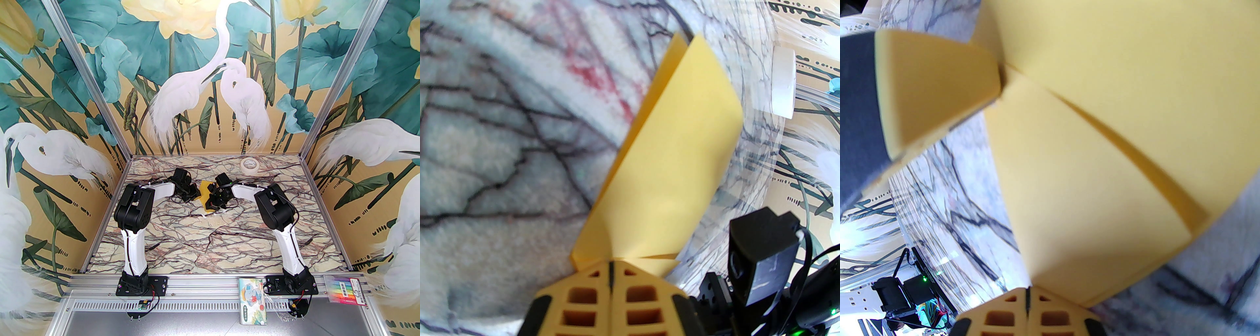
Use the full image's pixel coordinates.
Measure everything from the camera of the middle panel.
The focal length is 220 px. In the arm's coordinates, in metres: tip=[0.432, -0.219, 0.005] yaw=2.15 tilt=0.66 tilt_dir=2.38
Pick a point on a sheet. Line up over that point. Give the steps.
Sheet: at (676, 148)
Going straight down, the gripper lands at: (598, 262)
Offset right in the picture ≈ 0.039 m
Offset up in the picture ≈ 0.049 m
Picture right, in the arm's axes = (cos(yaw), sin(yaw)) = (cos(2.15), sin(2.15)) = (-0.547, 0.837)
Picture up, in the arm's axes = (-sin(yaw), cos(yaw)) = (-0.837, -0.547)
Move = offset right × picture right + offset up × picture up = 0.039 × (-0.547, 0.837) + 0.049 × (-0.837, -0.547) = (-0.062, 0.006) m
Goal = tip + move = (0.432, -0.219) + (-0.062, 0.006) = (0.370, -0.213) m
Length of the move = √((-0.062)² + 0.006²) = 0.062 m
Lined up already (within 0.02 m)? 0.062 ≥ 0.02, so no
